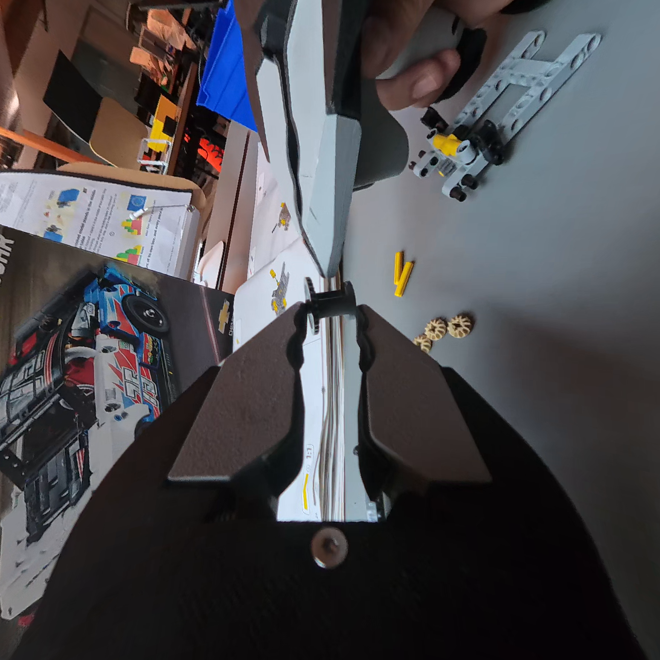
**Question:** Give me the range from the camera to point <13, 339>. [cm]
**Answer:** 28.5 cm

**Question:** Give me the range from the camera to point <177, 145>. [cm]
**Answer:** 171.4 cm

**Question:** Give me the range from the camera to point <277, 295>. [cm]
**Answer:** 32.8 cm

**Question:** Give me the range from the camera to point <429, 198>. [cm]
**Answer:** 20.3 cm

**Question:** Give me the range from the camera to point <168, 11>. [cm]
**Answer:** 346.9 cm

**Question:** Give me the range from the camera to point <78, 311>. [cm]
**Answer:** 31.5 cm

